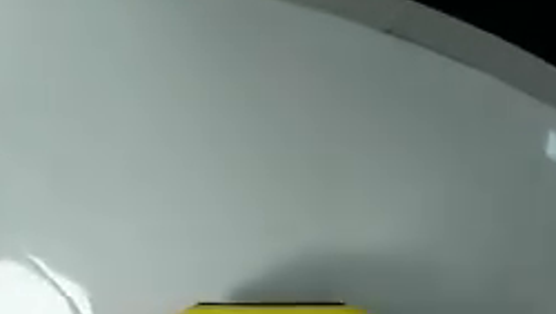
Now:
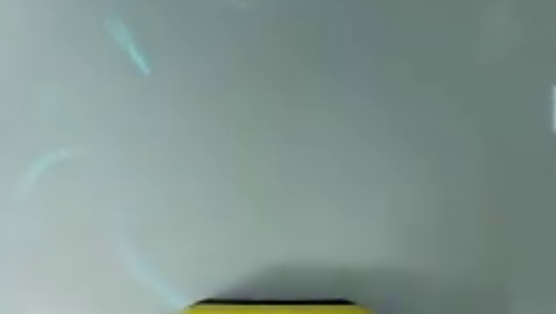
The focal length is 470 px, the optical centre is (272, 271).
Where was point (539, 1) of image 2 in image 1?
[409, 64]
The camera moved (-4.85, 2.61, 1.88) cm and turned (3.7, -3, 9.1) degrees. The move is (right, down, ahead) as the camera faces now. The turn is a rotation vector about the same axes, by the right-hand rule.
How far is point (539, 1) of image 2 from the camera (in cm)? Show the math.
Same point in image 1: (409, 64)
Lens distortion: too large to triangulate
Depth ≈ 11.9 cm
